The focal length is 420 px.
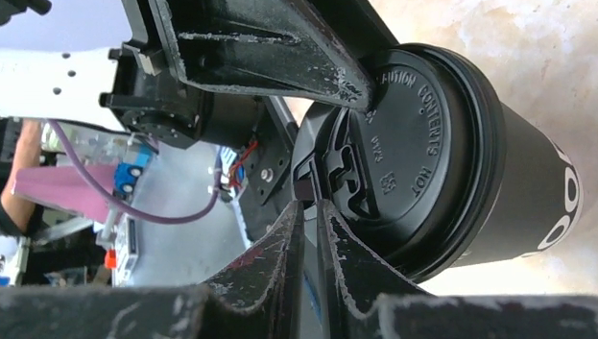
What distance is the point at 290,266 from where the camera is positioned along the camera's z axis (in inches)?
4.11

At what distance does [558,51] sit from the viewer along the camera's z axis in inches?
8.32

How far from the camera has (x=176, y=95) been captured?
37.6 centimetres

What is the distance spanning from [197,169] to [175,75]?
42.5 cm

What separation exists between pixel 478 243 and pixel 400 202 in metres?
0.036

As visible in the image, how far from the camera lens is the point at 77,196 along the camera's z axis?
0.856 meters

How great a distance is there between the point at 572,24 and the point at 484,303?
0.235 metres

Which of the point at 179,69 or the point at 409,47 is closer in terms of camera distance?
the point at 409,47

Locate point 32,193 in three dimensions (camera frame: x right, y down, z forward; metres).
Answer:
(-0.508, 0.045, 0.821)

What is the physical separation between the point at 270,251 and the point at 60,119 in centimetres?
37.7

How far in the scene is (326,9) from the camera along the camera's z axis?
17.2 centimetres

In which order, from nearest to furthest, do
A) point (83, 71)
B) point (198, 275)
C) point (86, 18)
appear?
point (83, 71), point (198, 275), point (86, 18)

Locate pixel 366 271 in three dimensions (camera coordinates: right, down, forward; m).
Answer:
(0.014, 0.021, 0.085)

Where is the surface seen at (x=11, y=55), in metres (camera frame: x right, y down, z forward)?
(-0.254, -0.102, 0.377)

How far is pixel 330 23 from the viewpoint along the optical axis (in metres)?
0.174

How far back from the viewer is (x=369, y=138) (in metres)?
0.153

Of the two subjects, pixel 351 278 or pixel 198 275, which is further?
pixel 198 275

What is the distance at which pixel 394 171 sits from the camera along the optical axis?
5.43 inches

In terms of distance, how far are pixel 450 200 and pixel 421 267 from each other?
0.079ft

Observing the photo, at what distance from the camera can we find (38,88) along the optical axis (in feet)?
1.210

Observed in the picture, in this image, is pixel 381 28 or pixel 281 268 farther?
pixel 381 28

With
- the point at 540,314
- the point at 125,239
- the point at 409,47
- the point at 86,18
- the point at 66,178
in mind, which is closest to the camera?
the point at 540,314

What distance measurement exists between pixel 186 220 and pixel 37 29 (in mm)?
424
